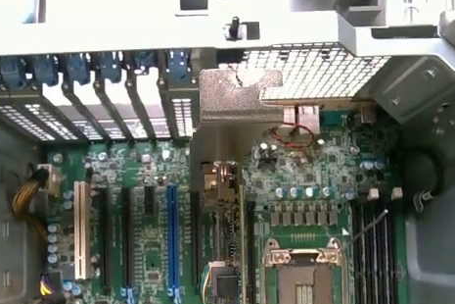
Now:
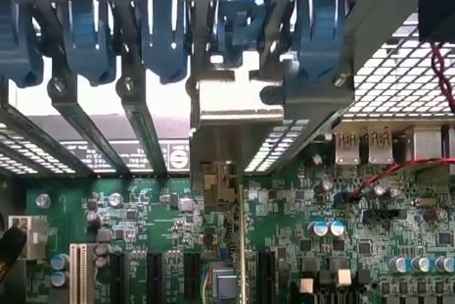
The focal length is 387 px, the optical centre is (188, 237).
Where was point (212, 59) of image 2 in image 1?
[135, 72]
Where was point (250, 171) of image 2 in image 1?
[184, 136]
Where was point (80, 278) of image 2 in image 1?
[81, 202]
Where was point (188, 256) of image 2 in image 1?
[146, 188]
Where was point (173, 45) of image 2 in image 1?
[114, 67]
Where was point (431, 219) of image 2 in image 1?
[301, 165]
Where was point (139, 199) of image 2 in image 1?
[117, 156]
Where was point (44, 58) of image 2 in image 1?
[59, 73]
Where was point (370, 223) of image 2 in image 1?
[262, 168]
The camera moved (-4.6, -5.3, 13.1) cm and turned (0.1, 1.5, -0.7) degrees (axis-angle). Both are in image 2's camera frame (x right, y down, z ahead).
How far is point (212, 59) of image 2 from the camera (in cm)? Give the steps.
Same point in image 1: (135, 72)
Lens distortion: small
With the camera's turn undone = (135, 72) rotated by (-0.1, -1.5, 0.7) degrees = (127, 71)
Shift in x = 127 − 212 = -85 px
Pixels from centre = 127 − 188 = -61 px
Depth = (focal length × move right − pixels from centre × move ahead) ÷ shift = (387 × (-4.6) − (-61) × 13.1) ÷ (-85) = (-1780.2 − (-799.1)) ÷ (-85) = -981.1 ÷ (-85) = 11.5 cm
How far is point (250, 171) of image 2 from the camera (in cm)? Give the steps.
Same point in image 1: (184, 136)
Lens distortion: small
With the camera's turn undone = (184, 136) rotated by (-0.1, -1.5, 0.7) degrees = (175, 137)
Shift in x = 175 − 250 = -75 px
Pixels from centre = 175 − 188 = -13 px
Depth = (focal length × move right − pixels from centre × move ahead) ÷ shift = (387 × (-4.6) − (-13) × 13.1) ÷ (-75) = (-1780.2 − (-170.3)) ÷ (-75) = -1609.9 ÷ (-75) = 21.5 cm
